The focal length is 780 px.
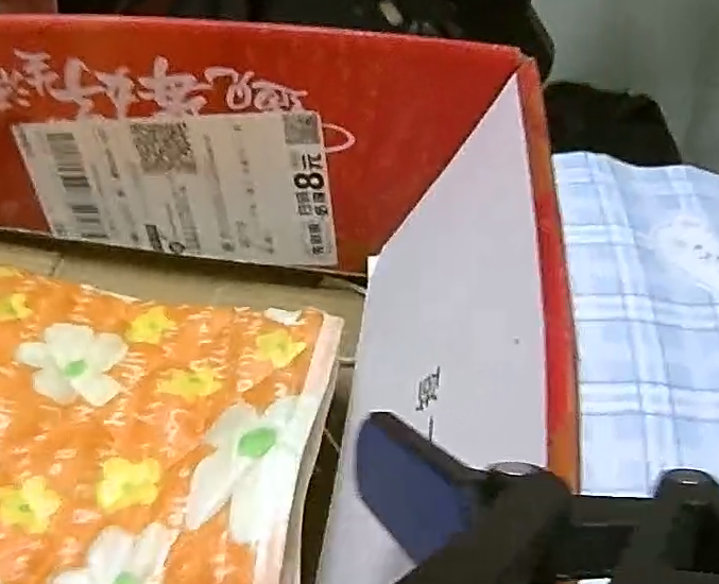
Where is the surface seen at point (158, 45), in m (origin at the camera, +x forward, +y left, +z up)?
(0.273, 0.071, 0.090)

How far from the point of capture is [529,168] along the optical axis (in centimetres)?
23.6

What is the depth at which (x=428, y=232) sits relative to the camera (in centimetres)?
29.4

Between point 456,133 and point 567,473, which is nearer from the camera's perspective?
point 567,473

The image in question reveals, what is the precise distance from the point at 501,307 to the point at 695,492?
0.425 feet

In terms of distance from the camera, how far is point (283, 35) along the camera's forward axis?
0.267 metres

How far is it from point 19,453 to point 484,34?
819 millimetres

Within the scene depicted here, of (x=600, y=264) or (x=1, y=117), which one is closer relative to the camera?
(x=1, y=117)

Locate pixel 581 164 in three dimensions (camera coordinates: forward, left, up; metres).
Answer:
(0.443, -0.131, 0.070)

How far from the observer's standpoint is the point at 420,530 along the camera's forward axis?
11.5 centimetres

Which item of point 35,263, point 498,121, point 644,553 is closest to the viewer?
point 644,553

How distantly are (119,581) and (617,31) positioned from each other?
114.9 centimetres

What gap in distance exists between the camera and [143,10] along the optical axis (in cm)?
103.5

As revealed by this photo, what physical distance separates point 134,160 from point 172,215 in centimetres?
3.0

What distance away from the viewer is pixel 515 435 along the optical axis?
18.6cm

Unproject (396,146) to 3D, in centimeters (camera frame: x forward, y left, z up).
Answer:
(29.5, -1.5, 5.4)

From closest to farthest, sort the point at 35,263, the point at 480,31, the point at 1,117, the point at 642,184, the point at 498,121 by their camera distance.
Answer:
the point at 498,121 < the point at 1,117 < the point at 35,263 < the point at 642,184 < the point at 480,31

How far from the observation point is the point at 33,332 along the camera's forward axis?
0.262 m

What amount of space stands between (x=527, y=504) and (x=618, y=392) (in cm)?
25.8

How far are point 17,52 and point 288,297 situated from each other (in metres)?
0.154

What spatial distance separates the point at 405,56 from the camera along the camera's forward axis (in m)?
0.270

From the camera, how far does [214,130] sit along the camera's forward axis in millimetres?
297

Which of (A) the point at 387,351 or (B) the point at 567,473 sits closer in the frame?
(B) the point at 567,473
